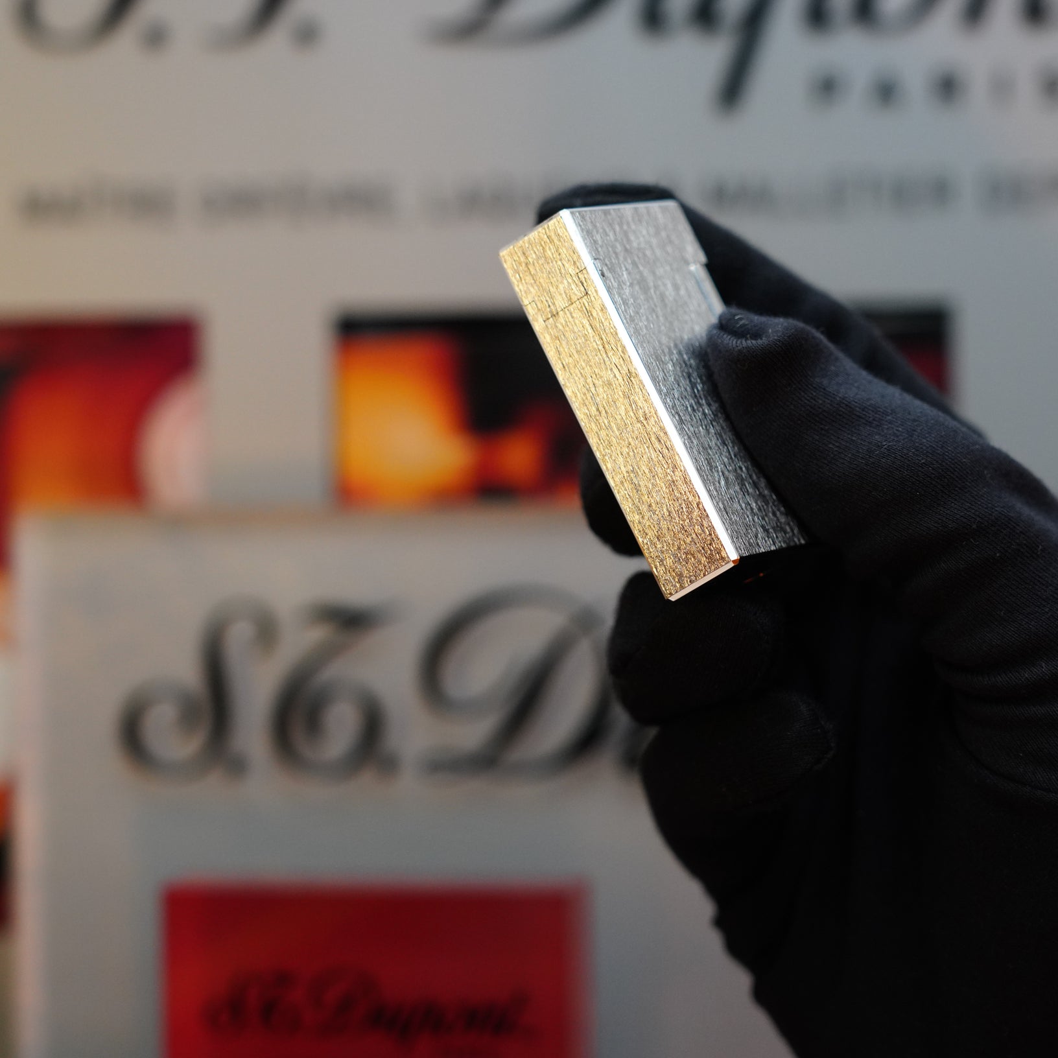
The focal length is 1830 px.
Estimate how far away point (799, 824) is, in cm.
30.1
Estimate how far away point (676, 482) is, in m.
0.24
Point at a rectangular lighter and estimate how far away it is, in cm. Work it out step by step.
Location: (648, 384)
Edges: (574, 209), (722, 570)
Apparent span = √((722 - 574)² + (570 - 209)²) = 390 px
Real span ≈ 5.4 cm
Distance from the camera = focal length × real span / apparent span = 1830 × 5.4 / 390 = 25.3 cm
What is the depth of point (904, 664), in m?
0.30
